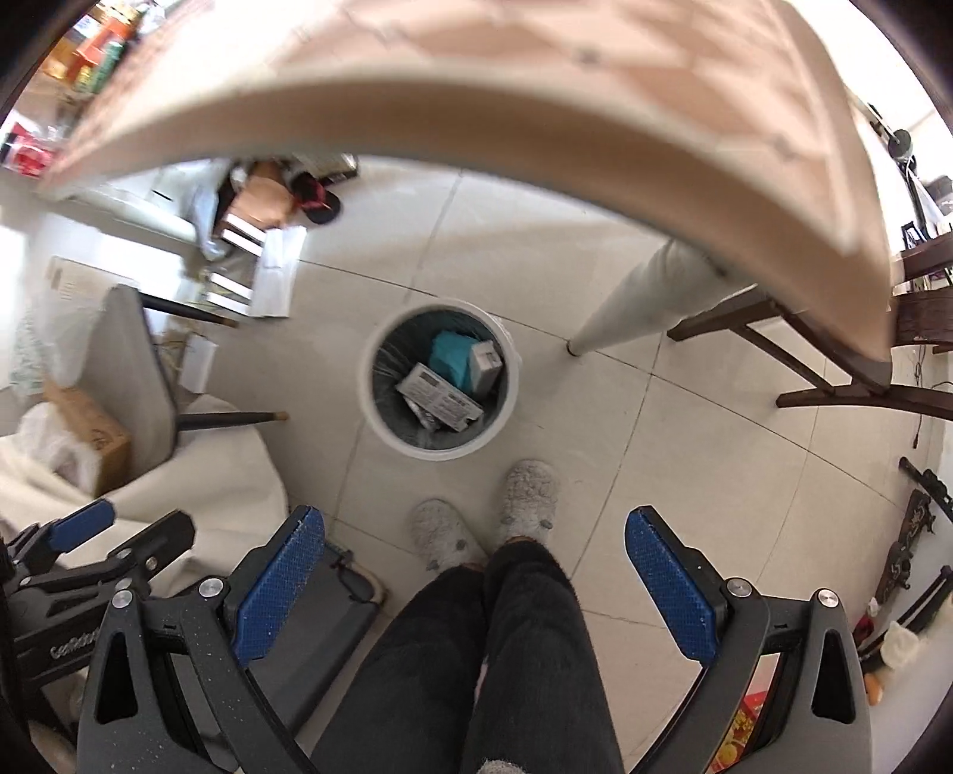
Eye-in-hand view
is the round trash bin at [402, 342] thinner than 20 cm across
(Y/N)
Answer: N
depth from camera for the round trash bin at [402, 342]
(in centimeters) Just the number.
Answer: 61.4
